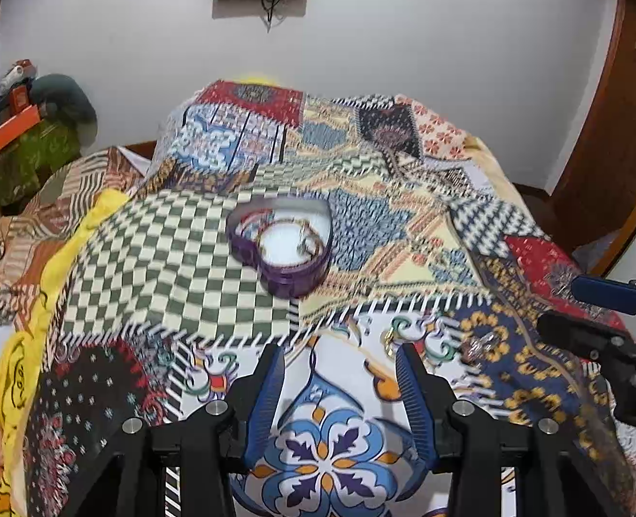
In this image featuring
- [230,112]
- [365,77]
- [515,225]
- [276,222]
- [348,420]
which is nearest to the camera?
[348,420]

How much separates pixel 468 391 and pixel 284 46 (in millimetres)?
1443

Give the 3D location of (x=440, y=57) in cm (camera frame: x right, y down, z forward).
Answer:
(58.7, -103.4, 115.2)

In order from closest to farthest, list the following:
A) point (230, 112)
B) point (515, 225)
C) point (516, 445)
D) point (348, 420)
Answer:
point (516, 445), point (348, 420), point (515, 225), point (230, 112)

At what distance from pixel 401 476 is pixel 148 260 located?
261 mm

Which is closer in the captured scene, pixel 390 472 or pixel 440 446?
pixel 440 446

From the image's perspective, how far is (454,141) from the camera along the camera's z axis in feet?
2.080

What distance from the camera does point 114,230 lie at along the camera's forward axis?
0.267 meters

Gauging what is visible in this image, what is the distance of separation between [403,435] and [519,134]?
79.84 inches

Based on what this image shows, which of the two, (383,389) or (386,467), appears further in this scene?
(383,389)

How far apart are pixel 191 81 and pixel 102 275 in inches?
52.00

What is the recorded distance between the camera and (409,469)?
10.9 centimetres

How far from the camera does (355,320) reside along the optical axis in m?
0.195

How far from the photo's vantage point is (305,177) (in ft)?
1.282

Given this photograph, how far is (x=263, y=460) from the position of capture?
0.121 metres

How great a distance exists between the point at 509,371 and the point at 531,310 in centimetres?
9.7

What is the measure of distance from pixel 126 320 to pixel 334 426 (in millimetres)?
179

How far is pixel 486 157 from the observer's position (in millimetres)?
624

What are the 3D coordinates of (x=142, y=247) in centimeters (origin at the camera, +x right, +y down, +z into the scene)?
(-17.1, -1.3, 25.2)

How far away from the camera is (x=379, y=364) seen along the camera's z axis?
6.65 inches

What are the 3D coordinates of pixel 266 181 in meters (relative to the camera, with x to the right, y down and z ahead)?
(-0.074, -0.110, 0.410)

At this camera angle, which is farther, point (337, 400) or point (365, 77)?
point (365, 77)

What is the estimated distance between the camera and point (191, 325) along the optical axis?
0.213 m
